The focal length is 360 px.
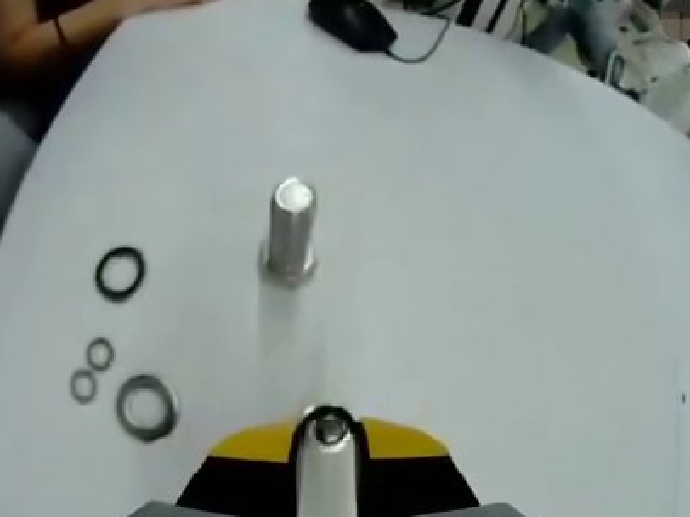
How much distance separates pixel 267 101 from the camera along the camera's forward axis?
0.26 m

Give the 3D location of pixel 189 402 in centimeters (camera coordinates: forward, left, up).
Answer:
(16.2, 7.8, -7.4)

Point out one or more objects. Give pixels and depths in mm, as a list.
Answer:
- small bolt (328,432): 122 mm
- large bolt (289,225): 152 mm

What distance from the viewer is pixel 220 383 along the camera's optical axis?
0.17 metres

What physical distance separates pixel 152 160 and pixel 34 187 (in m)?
0.10

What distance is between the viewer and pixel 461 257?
22.9 cm

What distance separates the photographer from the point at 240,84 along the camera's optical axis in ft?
0.88

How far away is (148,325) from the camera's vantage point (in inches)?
6.84

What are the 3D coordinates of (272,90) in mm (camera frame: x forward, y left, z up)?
(269, 57, 138)

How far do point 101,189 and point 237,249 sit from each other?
0.11 meters

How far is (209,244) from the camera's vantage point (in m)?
0.20

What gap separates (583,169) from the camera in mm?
309

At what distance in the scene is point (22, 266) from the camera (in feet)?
0.55

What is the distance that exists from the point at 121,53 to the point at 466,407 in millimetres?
427

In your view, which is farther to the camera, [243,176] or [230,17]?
[230,17]

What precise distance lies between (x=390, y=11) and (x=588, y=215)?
33.3cm

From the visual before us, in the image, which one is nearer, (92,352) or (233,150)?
(92,352)

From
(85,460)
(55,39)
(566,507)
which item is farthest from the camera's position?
(55,39)
